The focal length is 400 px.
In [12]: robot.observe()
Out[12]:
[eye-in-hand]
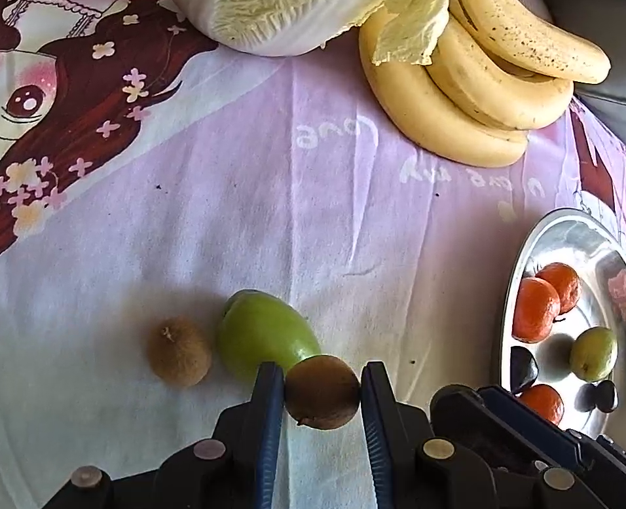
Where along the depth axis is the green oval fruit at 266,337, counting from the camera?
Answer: 14.1 cm
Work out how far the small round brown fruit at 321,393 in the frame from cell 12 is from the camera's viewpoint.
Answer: 11.2 cm
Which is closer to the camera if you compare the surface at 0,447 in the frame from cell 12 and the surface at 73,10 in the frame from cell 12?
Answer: the surface at 0,447 in the frame from cell 12
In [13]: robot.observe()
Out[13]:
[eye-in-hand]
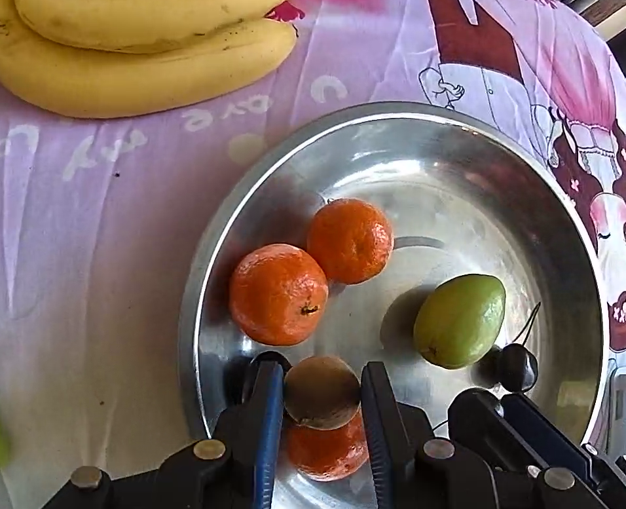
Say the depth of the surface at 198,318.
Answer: 13.7 cm
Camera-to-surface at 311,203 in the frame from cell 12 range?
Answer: 19.4 cm
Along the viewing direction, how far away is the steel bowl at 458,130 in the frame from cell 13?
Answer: 18.5 cm
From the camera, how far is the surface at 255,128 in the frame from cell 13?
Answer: 18.7 cm
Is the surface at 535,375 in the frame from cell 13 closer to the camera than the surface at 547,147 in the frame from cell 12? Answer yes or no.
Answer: yes
